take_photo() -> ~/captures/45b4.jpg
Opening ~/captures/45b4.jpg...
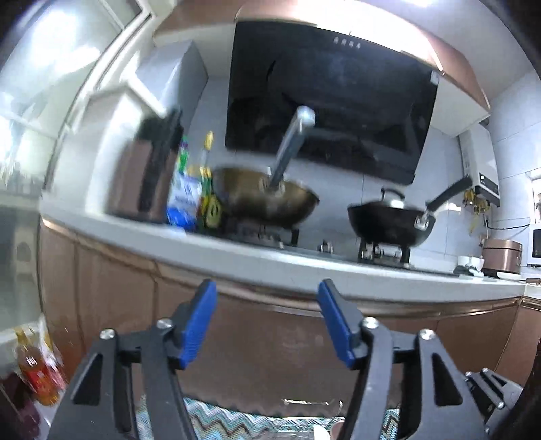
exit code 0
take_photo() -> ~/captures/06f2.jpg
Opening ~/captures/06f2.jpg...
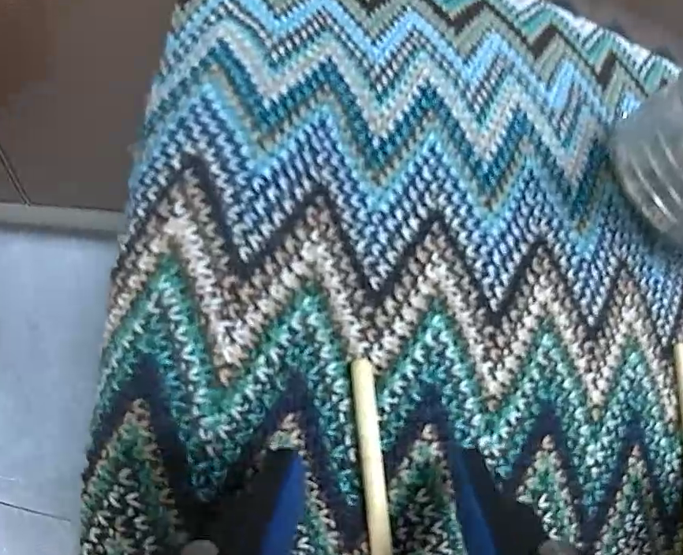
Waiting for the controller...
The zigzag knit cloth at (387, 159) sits 17 centimeters from the camera.
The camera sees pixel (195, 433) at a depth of 11 centimeters.
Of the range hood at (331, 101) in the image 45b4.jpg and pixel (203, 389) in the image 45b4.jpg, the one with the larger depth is the range hood at (331, 101) in the image 45b4.jpg.
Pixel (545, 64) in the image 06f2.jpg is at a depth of 22 centimeters.
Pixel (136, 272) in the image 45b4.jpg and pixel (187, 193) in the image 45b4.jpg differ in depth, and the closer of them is pixel (136, 272) in the image 45b4.jpg.
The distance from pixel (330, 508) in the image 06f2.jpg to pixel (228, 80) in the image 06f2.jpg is 14 centimeters.
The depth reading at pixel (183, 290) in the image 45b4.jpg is 31 centimeters.
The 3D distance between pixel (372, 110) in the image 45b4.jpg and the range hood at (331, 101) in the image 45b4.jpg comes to 15 centimeters.
